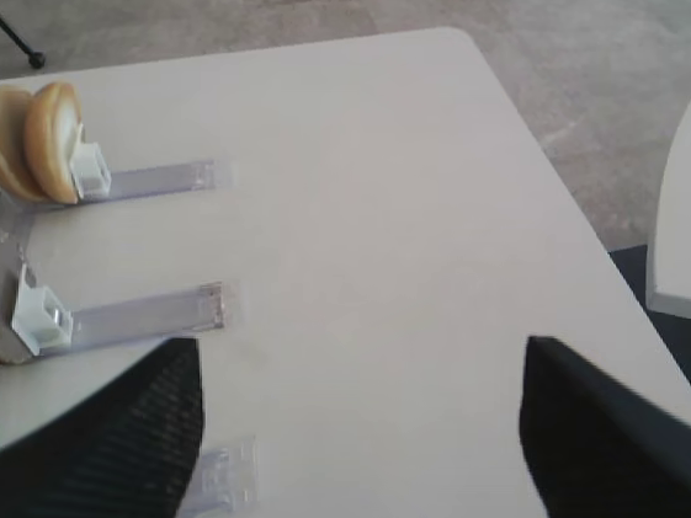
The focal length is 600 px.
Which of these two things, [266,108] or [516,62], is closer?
[266,108]

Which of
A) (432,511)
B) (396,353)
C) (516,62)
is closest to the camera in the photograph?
(432,511)

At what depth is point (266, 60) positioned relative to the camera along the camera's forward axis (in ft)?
2.12

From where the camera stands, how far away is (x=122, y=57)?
2.02m

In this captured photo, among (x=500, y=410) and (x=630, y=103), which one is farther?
(x=630, y=103)

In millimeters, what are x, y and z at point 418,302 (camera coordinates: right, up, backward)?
(52, -31, -424)

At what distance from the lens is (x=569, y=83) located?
1919mm

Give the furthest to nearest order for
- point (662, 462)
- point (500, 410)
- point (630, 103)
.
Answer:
point (630, 103) > point (500, 410) > point (662, 462)

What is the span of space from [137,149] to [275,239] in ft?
0.58

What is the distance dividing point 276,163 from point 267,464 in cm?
27.3

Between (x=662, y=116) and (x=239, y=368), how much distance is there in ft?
5.90

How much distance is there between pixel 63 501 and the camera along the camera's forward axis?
7.0 centimetres

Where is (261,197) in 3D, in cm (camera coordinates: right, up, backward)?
(-7.0, 5.2, -50.4)

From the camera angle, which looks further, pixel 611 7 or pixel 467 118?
pixel 611 7

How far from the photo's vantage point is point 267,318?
421 mm

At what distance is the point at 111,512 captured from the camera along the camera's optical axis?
8.3 centimetres

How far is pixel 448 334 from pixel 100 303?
0.810ft

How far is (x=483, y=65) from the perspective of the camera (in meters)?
0.63

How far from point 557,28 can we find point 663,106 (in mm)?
535

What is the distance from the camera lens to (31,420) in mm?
378

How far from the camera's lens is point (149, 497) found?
98 millimetres

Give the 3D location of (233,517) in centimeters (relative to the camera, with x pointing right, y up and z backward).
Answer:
(-6.1, -14.0, -33.3)

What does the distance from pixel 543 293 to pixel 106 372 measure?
0.987 ft
